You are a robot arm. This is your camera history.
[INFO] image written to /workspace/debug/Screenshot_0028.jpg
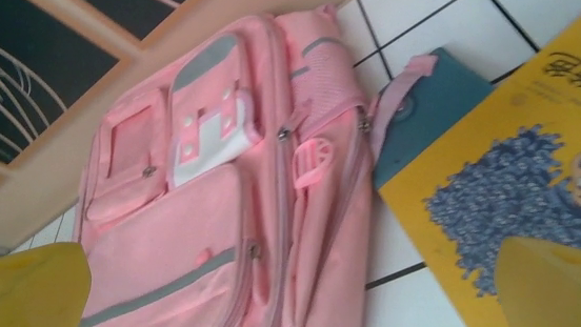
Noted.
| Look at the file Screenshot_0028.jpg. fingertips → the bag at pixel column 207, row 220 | 25.2 centimetres. |
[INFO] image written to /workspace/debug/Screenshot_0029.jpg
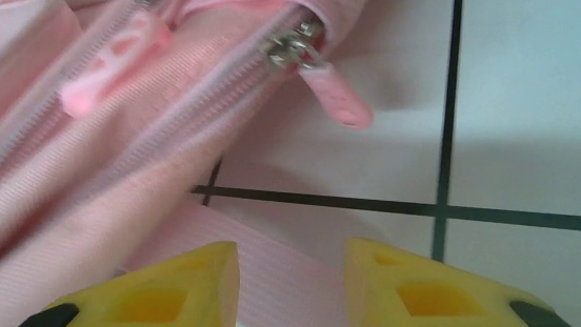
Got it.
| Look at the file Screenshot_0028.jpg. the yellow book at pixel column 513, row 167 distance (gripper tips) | 19.4 centimetres. |
